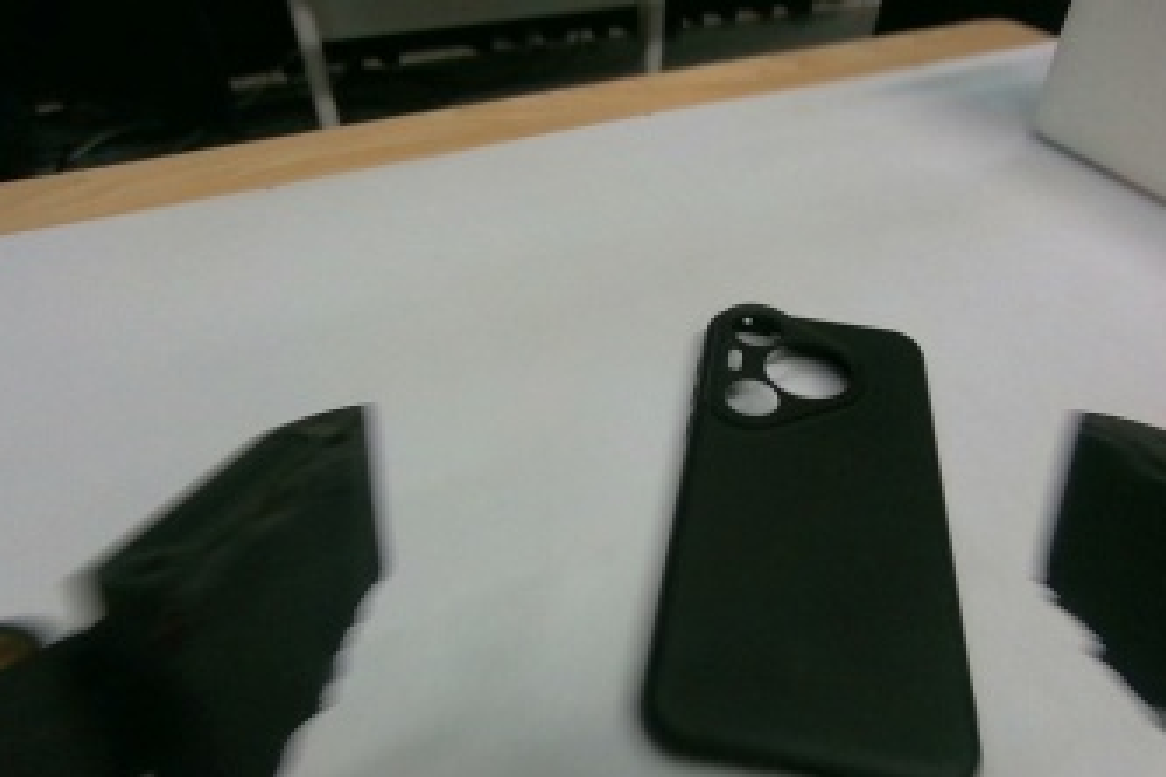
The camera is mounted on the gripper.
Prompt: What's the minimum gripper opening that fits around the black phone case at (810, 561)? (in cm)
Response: ~7.7 cm

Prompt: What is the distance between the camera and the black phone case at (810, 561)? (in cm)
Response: ~20.6 cm

